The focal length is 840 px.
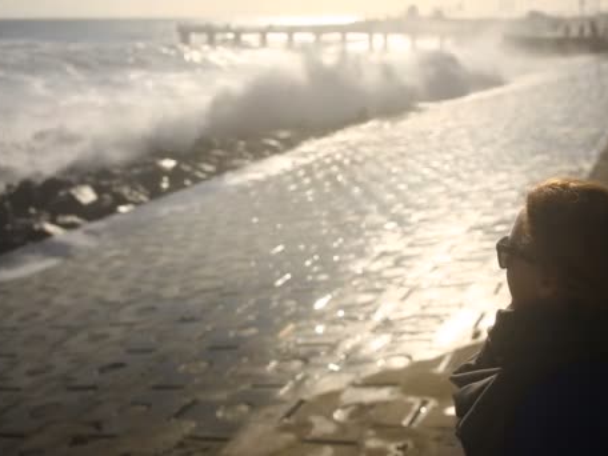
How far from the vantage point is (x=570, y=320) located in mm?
1496

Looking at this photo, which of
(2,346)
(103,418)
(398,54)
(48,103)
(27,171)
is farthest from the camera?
(398,54)

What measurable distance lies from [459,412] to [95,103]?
25.5 m

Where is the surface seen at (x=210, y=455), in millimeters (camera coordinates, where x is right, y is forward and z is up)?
(-424, 3776, -1025)

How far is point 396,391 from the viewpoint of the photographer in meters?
4.15

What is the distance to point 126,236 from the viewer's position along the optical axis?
9.48 meters

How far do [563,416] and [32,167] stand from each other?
640 inches

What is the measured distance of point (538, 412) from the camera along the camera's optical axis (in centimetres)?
146

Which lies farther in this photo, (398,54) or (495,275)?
(398,54)

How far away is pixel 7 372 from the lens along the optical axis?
534 cm

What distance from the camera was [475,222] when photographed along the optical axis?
7.82 metres

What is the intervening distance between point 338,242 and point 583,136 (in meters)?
6.73

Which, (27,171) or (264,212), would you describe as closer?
(264,212)

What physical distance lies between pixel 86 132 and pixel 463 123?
29.1 ft

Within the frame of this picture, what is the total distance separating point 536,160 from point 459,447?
8537mm

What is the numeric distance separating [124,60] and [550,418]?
41465 mm

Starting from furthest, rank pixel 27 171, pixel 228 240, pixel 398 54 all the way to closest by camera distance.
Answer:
pixel 398 54
pixel 27 171
pixel 228 240

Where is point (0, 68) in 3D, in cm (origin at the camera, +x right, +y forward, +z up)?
(-1212, 3343, 637)

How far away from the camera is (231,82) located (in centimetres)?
3077

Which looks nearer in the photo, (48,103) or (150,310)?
(150,310)

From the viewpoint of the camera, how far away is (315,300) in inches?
241

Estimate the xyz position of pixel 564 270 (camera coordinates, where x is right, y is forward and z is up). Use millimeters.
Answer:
(466, 1500, -75)

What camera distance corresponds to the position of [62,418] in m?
4.51
